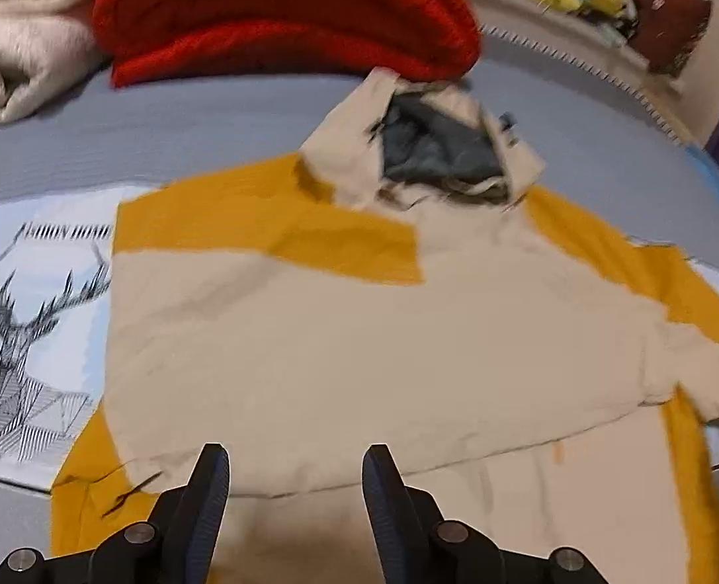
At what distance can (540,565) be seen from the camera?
68mm

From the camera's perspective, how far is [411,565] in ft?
0.22

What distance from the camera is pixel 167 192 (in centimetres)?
35.0

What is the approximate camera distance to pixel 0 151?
1.286ft

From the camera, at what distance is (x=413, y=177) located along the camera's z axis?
393 millimetres

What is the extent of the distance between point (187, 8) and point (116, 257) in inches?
15.20

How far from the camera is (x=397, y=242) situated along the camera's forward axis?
13.49 inches

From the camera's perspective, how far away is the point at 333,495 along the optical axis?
0.746 ft

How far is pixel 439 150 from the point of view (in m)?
0.40

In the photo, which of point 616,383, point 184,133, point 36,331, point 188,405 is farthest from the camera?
point 184,133

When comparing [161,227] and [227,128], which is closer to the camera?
[161,227]

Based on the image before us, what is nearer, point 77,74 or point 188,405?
point 188,405

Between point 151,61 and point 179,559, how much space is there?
61.9 cm

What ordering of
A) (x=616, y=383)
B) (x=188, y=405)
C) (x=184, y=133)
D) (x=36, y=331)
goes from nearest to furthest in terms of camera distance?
(x=188, y=405) < (x=36, y=331) < (x=616, y=383) < (x=184, y=133)

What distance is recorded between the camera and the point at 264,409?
246 mm

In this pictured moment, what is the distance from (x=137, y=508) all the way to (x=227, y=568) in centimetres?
6.8

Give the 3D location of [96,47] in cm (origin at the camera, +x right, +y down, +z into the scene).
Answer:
(-38.3, -41.0, 45.8)

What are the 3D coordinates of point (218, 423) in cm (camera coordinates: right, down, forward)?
(-8.6, 8.1, 23.0)

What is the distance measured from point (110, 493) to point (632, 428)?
1.397ft

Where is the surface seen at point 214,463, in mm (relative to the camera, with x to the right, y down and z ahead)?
(-39, 47, 100)

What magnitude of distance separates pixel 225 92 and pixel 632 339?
586 mm

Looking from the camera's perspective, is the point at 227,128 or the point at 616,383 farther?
the point at 227,128

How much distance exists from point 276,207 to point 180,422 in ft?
0.64
